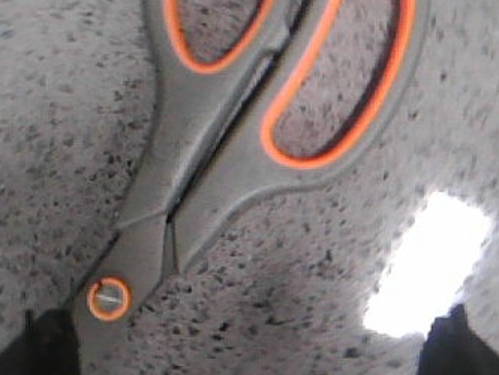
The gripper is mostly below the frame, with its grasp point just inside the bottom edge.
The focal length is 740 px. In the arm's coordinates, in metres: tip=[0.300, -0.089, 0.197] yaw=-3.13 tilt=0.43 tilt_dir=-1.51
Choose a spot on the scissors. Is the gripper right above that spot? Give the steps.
Scissors: pixel (215, 156)
Where the gripper would land: (250, 302)
Offset right in the image ≈ -0.011 m
Offset up in the image ≈ 0.039 m
Image right, in the arm's axes = (cos(yaw), sin(yaw)) = (cos(-3.13), sin(-3.13)) = (-1.000, -0.012)
Image up, in the arm's axes = (-sin(yaw), cos(yaw)) = (0.012, -1.000)
Move = offset right × image right + offset up × image up = -0.011 × (-1.000, -0.012) + 0.039 × (0.012, -1.000) = (0.011, -0.039) m
New position = tip + move = (0.300, -0.089) + (0.011, -0.039) = (0.311, -0.128) m
Distance to move = √(0.011² + (-0.039)²) = 0.041 m
Lined up (within 0.02 m)? 0.041 ≥ 0.02, so no
